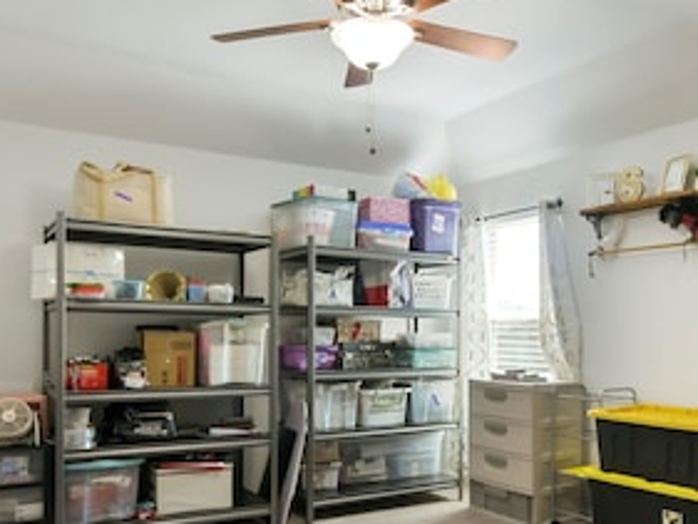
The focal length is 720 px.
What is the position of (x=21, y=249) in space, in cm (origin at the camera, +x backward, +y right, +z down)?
(-428, -184, -5)

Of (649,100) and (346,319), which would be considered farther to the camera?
(346,319)

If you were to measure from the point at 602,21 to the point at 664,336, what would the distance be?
1725 millimetres

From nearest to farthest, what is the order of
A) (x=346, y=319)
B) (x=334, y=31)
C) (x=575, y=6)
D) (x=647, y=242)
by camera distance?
1. (x=334, y=31)
2. (x=575, y=6)
3. (x=647, y=242)
4. (x=346, y=319)

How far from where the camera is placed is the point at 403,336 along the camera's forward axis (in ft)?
16.1

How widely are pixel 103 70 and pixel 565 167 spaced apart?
2784 millimetres

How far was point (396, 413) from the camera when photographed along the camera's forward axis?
15.4 feet

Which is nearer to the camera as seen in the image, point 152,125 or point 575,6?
point 575,6

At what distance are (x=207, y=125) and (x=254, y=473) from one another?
2.27 m

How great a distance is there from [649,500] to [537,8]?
94.3 inches

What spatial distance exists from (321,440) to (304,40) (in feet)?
7.69

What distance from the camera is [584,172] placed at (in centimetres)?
448

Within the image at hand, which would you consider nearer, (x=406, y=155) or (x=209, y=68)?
(x=209, y=68)

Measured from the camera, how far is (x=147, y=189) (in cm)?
411

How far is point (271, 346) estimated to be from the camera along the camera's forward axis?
14.1ft

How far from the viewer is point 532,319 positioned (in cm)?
480

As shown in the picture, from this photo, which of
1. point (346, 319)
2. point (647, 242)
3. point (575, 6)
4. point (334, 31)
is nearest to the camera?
point (334, 31)

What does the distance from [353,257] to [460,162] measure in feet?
4.13

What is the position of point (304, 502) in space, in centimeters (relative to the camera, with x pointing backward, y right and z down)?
(-447, -27, 152)

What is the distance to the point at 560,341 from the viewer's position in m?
4.37

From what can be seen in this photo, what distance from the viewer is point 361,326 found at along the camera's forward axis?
4.84 meters

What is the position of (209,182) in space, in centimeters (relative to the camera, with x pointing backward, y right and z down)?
(-487, -89, -50)

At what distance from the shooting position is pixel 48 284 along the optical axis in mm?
3816
